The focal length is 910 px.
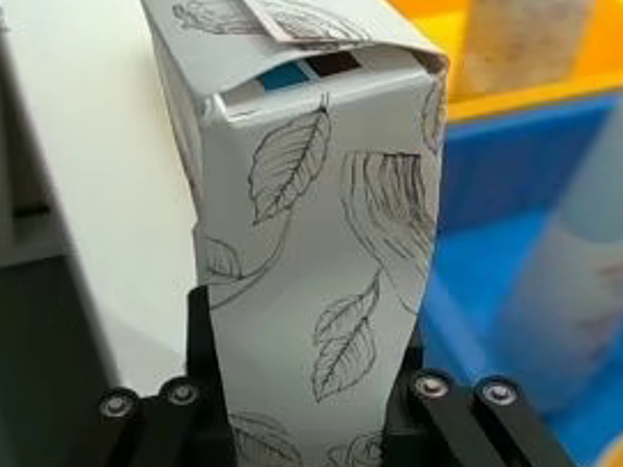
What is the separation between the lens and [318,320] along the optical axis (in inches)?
5.52

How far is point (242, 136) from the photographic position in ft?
0.397

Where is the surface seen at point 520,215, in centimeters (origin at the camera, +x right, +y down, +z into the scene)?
(10.8, -1.0, 47.5)

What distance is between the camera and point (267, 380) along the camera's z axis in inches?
5.67

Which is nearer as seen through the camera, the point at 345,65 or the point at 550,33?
the point at 345,65

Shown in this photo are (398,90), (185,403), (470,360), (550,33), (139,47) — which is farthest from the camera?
(139,47)

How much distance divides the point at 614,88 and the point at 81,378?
0.838m

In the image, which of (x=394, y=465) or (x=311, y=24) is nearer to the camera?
(x=311, y=24)

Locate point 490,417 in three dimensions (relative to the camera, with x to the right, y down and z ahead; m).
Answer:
(0.029, 0.030, 0.149)

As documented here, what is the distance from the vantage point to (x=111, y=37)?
570 mm

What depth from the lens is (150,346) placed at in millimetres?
413

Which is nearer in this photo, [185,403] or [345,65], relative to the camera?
[345,65]

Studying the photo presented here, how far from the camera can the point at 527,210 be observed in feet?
1.557

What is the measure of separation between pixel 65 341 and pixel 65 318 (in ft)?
0.117

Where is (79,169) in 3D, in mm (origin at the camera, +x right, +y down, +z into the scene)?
(-125, -35, 480)

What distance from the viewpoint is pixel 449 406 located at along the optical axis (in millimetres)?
149

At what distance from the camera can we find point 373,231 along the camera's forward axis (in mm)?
135

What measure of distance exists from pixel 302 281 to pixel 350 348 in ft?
0.049

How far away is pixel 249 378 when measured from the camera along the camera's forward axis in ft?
0.471

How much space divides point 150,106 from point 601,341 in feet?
0.957

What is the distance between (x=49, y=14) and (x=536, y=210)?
1.081 feet

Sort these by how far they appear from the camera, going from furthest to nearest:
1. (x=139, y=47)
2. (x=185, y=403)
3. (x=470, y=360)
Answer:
(x=139, y=47)
(x=470, y=360)
(x=185, y=403)

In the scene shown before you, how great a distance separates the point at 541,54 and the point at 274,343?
38.9cm
